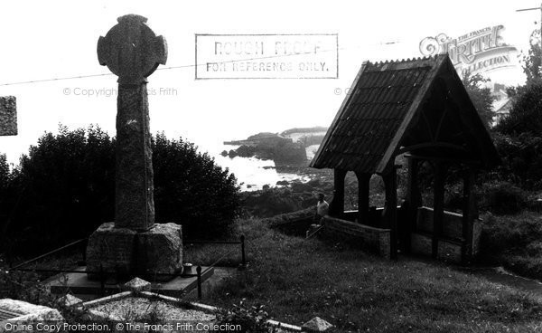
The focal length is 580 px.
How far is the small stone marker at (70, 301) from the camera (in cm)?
661.7
